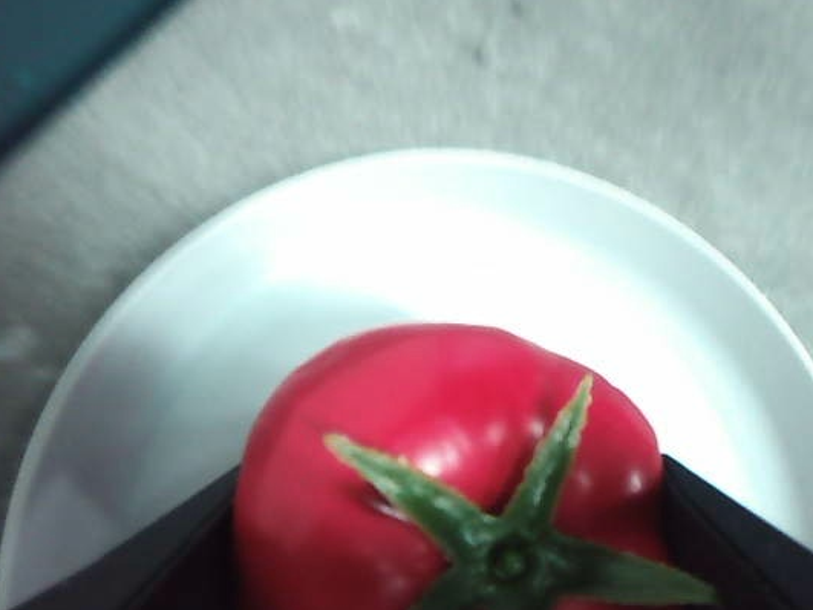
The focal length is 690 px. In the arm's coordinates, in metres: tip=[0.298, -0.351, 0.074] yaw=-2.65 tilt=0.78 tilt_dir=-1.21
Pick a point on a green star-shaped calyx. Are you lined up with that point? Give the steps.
Green star-shaped calyx: at (510, 547)
Spot straight below the gripper: (464, 479)
Offset right in the picture ≈ 0.003 m
Offset up in the picture ≈ -0.014 m
Picture right, in the arm's axes = (cos(yaw), sin(yaw)) = (cos(-2.65), sin(-2.65)) = (-0.882, -0.472)
Picture up, in the arm's axes = (-sin(yaw), cos(yaw)) = (0.472, -0.882)
Move = offset right × picture right + offset up × picture up = 0.003 × (-0.882, -0.472) + (-0.014) × (0.472, -0.882) = (-0.009, 0.011) m
Target = tip + move = (0.298, -0.351) + (-0.009, 0.011) = (0.289, -0.340) m
Distance to move = √((-0.009)² + 0.011²) = 0.014 m
Lined up (within 0.02 m)? 0.014 < 0.02, so yes
